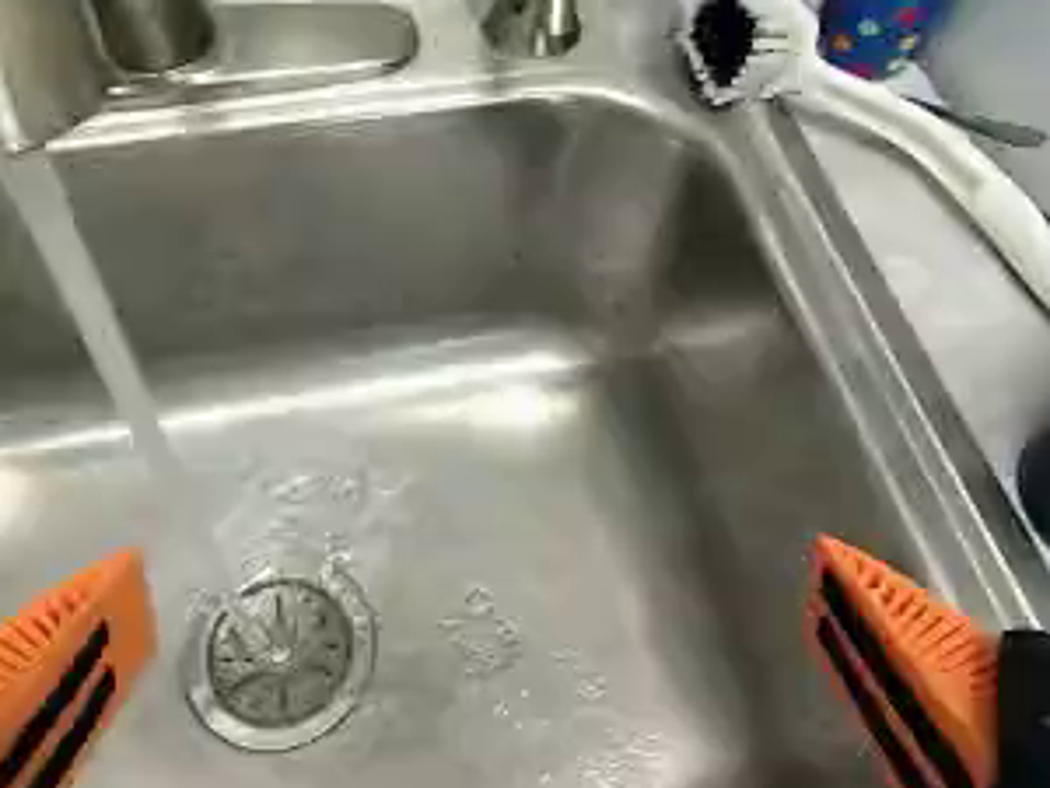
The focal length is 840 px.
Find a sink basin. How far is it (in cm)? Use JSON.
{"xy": [533, 351], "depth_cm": 56.7}
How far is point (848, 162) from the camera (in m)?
0.425
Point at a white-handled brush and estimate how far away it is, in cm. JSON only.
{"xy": [743, 29], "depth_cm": 40.3}
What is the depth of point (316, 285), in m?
0.501
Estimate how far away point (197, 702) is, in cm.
48.4
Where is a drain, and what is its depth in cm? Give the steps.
Location: (278, 667)
Edge pixels: (190, 660), (372, 660)
Size in pixels = 372 - 190 = 182 px
Real size ≈ 10.7 cm
Distance from the camera = focal length · real size / size in pixels = 840 · 10.7 / 182 = 49.4 cm
